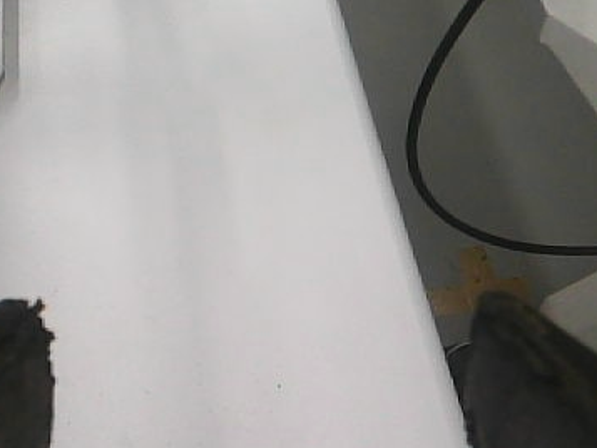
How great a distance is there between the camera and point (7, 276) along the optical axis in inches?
14.69

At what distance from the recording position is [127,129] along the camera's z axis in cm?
41.2

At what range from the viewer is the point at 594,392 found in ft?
0.29

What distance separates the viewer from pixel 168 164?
40.1cm

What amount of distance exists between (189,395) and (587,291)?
25.70 inches

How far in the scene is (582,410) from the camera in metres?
0.09

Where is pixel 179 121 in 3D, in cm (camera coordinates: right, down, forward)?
(-6.1, -5.3, 41.4)

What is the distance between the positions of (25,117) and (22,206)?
53mm

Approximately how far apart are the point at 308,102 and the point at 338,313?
0.12 metres

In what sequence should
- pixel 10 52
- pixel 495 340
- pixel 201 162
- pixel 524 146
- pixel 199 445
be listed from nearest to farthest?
1. pixel 495 340
2. pixel 199 445
3. pixel 201 162
4. pixel 10 52
5. pixel 524 146

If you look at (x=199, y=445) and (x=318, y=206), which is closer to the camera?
(x=199, y=445)

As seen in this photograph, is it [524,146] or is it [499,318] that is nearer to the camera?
[499,318]

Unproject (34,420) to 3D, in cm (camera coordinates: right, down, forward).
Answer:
(-3.5, 2.6, 10.8)

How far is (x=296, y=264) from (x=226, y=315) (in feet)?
0.13

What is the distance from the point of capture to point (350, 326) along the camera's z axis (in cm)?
36.2

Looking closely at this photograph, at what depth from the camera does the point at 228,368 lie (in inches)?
13.90

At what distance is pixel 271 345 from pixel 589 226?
1.02m

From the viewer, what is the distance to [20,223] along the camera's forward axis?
38.6cm

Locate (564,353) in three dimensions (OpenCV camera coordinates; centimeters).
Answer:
(2.9, 1.4, 9.5)

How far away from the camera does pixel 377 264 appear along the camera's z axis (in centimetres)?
37.5

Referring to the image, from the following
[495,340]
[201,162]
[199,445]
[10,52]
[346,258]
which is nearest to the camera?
[495,340]

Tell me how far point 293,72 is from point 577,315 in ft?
1.83
